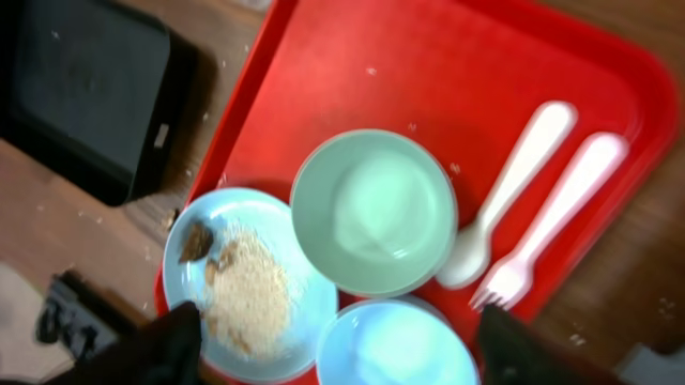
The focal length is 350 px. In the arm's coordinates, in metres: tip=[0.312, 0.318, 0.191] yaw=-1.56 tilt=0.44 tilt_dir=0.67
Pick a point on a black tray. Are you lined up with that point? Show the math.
Black tray: pixel (99, 64)
Going straight down, the gripper lands at: (408, 215)
Offset right in the picture: about -0.333 m
Offset up in the picture: about 0.148 m
Picture right, in the arm's axes = (cos(yaw), sin(yaw)) = (cos(-1.56), sin(-1.56)) = (0.011, -1.000)
Picture up, in the arm's axes = (-sin(yaw), cos(yaw)) = (1.000, 0.011)
Move = offset right * picture right + offset up * picture up = -0.333 * (0.011, -1.000) + 0.148 * (1.000, 0.011) = (0.144, 0.335) m
Target = tip + move = (0.312, 0.318) + (0.144, 0.335) = (0.456, 0.653) m
Length of the move = sqrt(0.144^2 + 0.335^2) = 0.365 m
Lined up (within 0.02 m)? 0.365 >= 0.02, so no
